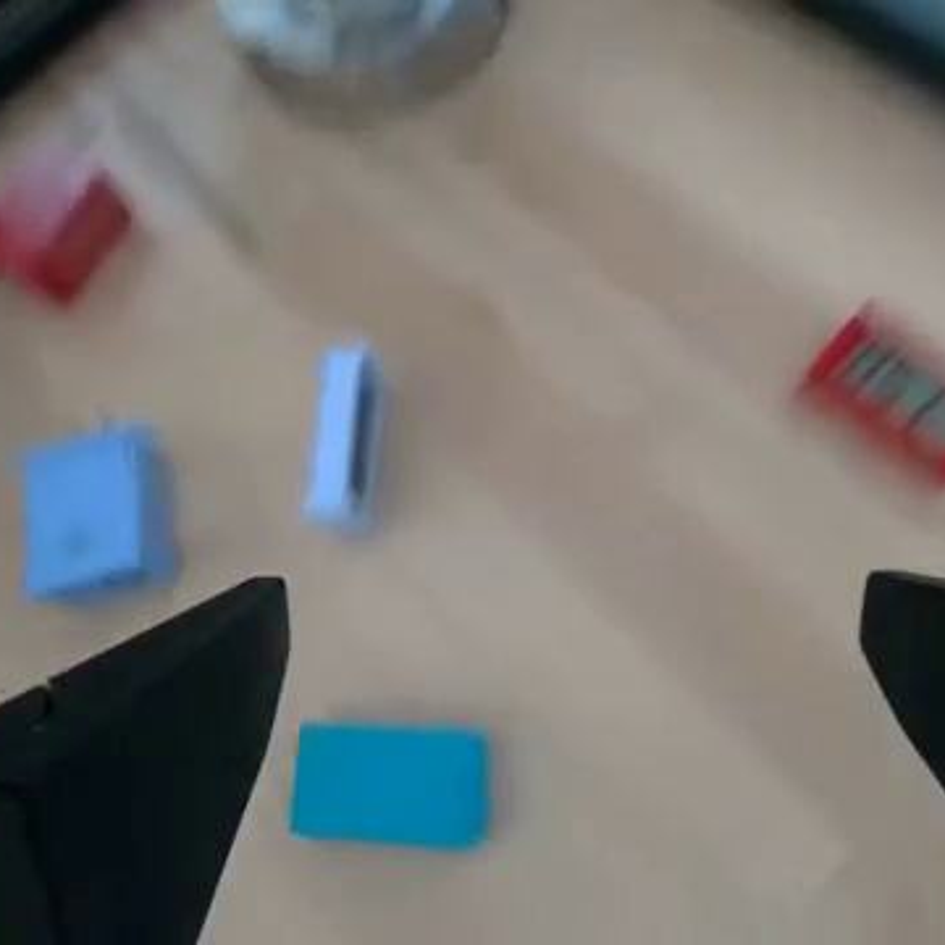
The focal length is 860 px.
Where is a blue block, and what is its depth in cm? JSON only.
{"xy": [389, 778], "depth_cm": 27.1}
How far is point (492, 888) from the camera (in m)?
0.271
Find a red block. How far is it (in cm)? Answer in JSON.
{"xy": [40, 234], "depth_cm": 34.8}
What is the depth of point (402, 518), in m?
0.316
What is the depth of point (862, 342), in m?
0.302
